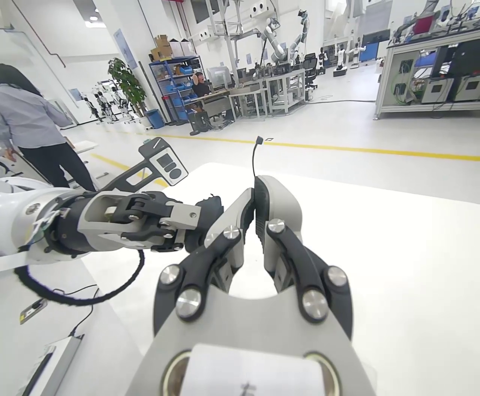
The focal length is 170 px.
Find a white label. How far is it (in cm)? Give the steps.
Position in the image: (215, 370)
Edge pixels: (186, 370), (320, 370)
Size in the image = 320 - 186 = 134 px
Actual size: about 3.5 cm
Distance = focal length * actual size / size in the image = 170 * 3.5 / 134 = 4.4 cm
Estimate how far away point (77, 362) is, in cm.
88.9
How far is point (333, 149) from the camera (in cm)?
219.0
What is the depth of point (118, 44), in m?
4.20
